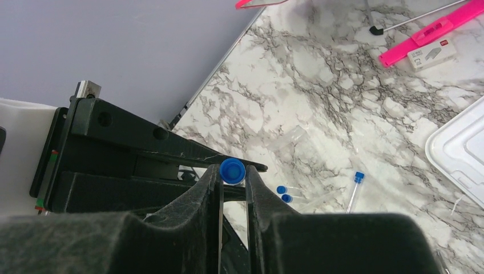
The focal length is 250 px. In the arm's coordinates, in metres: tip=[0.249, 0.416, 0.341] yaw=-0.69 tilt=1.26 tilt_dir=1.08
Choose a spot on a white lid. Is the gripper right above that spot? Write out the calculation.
White lid: at (454, 145)
Where the gripper would land: (344, 203)
Offset right in the image ≈ 0.158 m
Offset up in the image ≈ 0.068 m
Image right, in the arm's axes = (cos(yaw), sin(yaw)) = (cos(-0.69), sin(-0.69)) = (0.771, -0.637)
Image up, in the arm's axes = (-sin(yaw), cos(yaw)) = (0.637, 0.771)
Move = offset right × image right + offset up × image up = 0.158 × (0.771, -0.637) + 0.068 × (0.637, 0.771) = (0.165, -0.048) m
Target = tip + move = (0.249, 0.416) + (0.165, -0.048) = (0.414, 0.368) m
Distance to move = √(0.165² + (-0.048)²) = 0.172 m
Lined up (within 0.02 m)? 0.172 ≥ 0.02, so no
